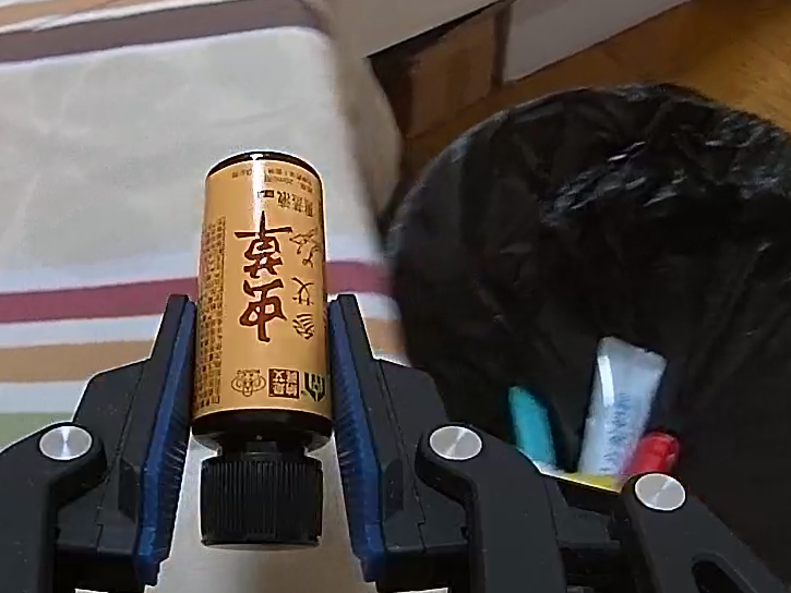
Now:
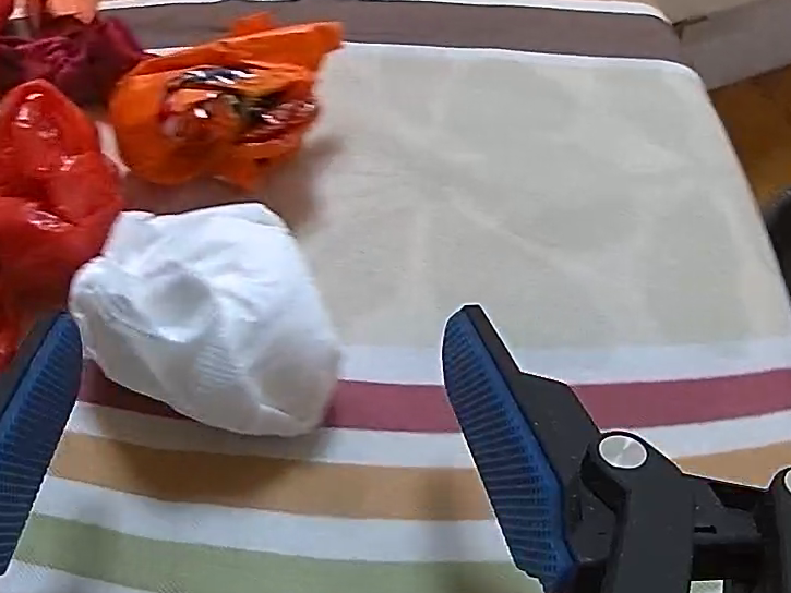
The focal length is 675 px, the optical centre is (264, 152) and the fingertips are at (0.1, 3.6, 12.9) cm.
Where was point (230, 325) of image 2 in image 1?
out of view
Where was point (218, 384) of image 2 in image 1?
out of view
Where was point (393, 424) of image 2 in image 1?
out of view
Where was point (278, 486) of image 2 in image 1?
out of view
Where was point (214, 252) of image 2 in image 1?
out of view
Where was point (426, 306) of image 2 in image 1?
[20, 242]
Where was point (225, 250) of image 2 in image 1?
out of view
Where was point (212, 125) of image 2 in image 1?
out of view
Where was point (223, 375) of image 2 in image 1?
out of view
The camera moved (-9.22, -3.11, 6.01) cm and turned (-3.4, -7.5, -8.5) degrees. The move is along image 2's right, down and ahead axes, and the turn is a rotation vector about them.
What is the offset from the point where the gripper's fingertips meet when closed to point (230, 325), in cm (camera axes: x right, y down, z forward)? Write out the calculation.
Same point in image 1: out of view, so can't triangulate
Depth by eye ≈ 11.9 cm
Right of the camera = (x − centre x) × depth ÷ focal length = (230 − 264) × 11.9 ÷ 675 = -0.6 cm
Down from the camera = (y − centre y) × depth ÷ focal length = (325 − 152) × 11.9 ÷ 675 = 3.0 cm
Offset = (right, down, depth) − fingertips = (-0.6, 3.0, 11.9) − (0.1, 3.6, 12.9) = (-0.7, -0.6, -1.0) cm
Would closing now pinch that exact spot? yes
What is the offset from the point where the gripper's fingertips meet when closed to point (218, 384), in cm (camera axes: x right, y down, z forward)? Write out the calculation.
Same point in image 1: out of view, so can't triangulate
Depth by eye ≈ 11.8 cm
Right of the camera = (x − centre x) × depth ÷ focal length = (218 − 264) × 11.8 ÷ 675 = -0.8 cm
Down from the camera = (y − centre y) × depth ÷ focal length = (384 − 152) × 11.8 ÷ 675 = 4.1 cm
Offset = (right, down, depth) − fingertips = (-0.8, 4.1, 11.8) − (0.1, 3.6, 12.9) = (-0.9, 0.5, -1.1) cm
Would closing now pinch that exact spot? yes
